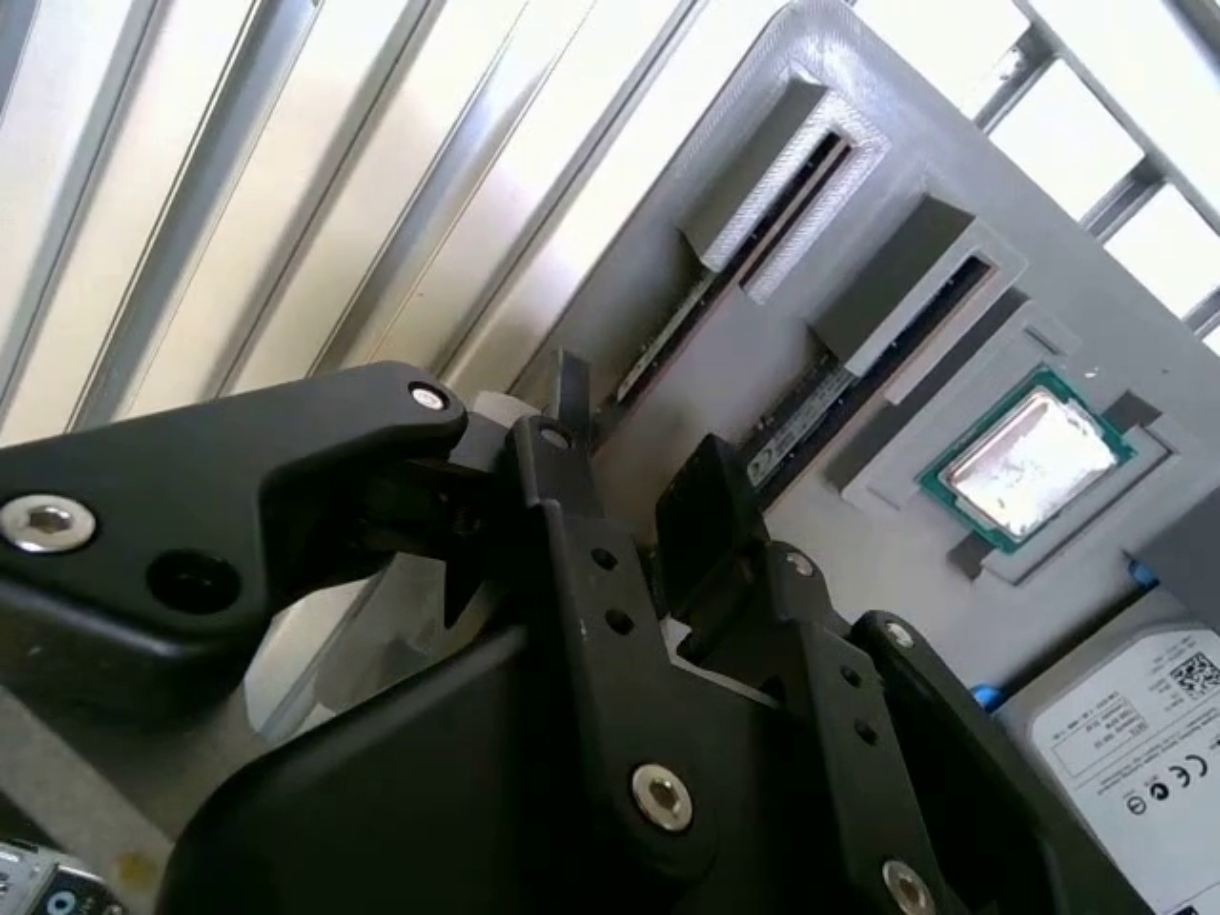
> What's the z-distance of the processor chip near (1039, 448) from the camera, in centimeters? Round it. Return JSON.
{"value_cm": 17}
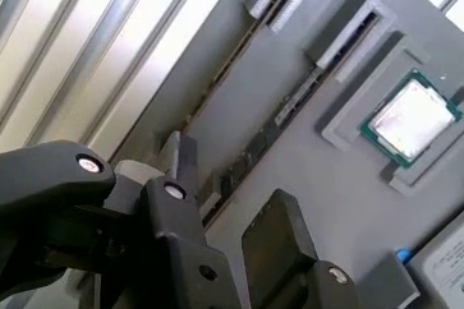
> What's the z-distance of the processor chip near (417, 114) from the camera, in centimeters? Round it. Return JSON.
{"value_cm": 24}
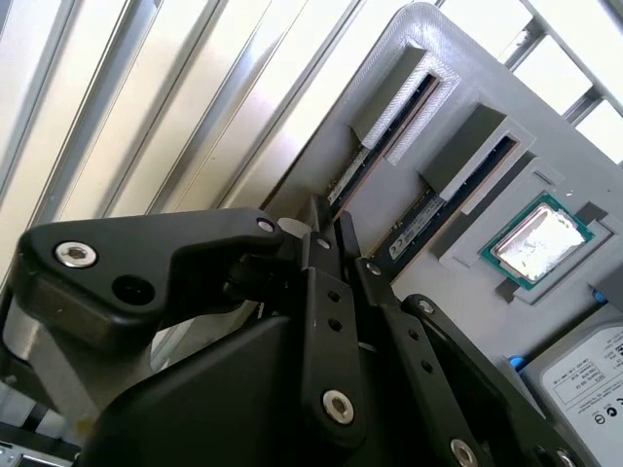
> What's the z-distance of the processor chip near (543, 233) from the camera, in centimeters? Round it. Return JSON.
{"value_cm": 16}
